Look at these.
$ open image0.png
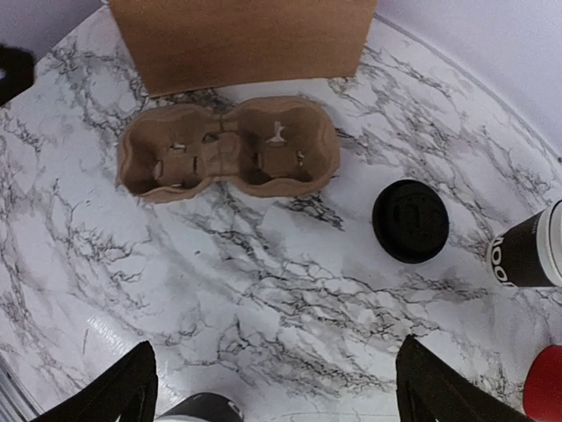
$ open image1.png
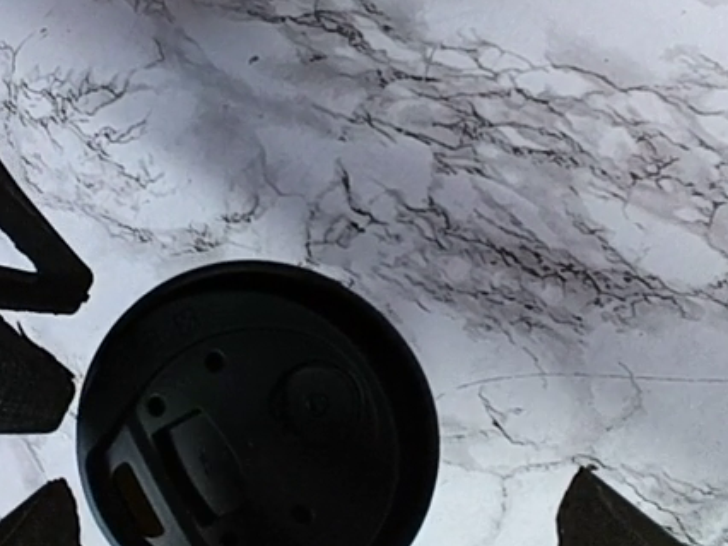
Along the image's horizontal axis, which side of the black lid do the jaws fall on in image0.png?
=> Left
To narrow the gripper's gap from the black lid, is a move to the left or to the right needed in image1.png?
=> Left
